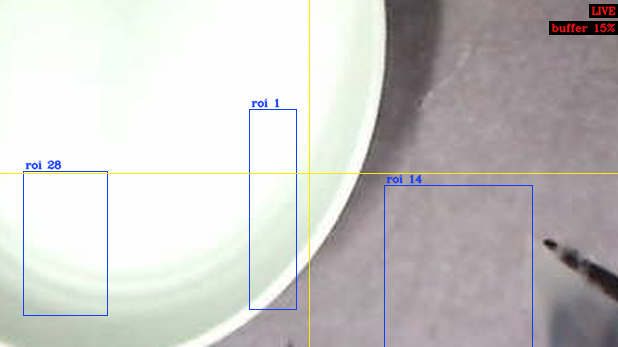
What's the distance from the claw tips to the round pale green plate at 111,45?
17.6 cm.
